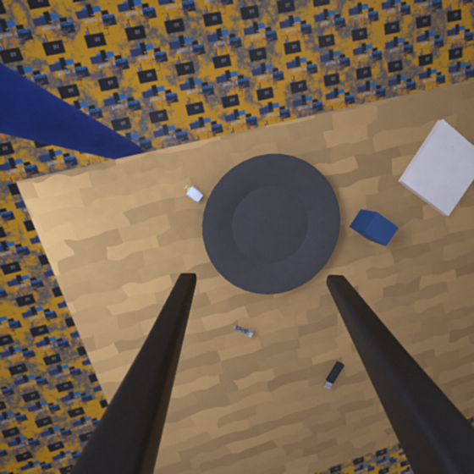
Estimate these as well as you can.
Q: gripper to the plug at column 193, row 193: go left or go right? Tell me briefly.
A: From what I can see, left.
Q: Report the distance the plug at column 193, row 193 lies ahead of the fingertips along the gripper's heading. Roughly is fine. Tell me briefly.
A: 11 inches ahead.
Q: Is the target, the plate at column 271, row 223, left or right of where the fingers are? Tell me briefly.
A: Right.
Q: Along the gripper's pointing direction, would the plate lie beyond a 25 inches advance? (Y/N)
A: N
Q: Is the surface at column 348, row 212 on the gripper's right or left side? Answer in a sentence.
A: That's right.
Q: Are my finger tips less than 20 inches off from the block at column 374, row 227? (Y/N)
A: Y
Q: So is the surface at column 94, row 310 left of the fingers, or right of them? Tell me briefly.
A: Left, that's it.
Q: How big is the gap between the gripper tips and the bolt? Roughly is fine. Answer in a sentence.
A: I estimate 14 inches.
